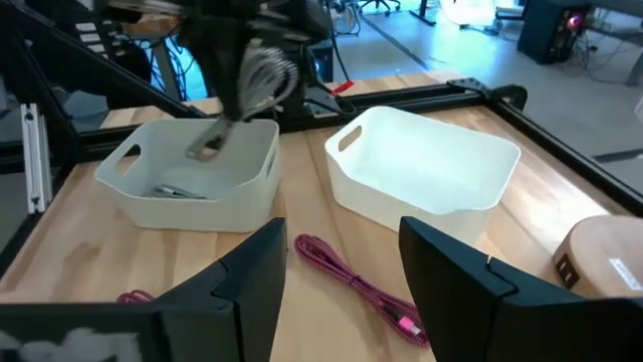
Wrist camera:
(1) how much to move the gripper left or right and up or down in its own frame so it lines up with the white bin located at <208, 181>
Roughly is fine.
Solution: left 17 cm and down 11 cm
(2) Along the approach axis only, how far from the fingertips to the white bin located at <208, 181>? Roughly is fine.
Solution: 33 cm
